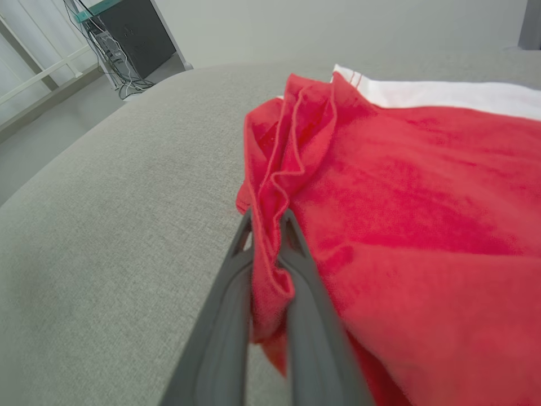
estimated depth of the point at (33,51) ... 2328mm
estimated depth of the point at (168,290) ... 183mm
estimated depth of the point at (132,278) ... 202mm
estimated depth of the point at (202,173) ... 254mm
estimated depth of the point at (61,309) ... 212mm
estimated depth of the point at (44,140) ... 1992mm
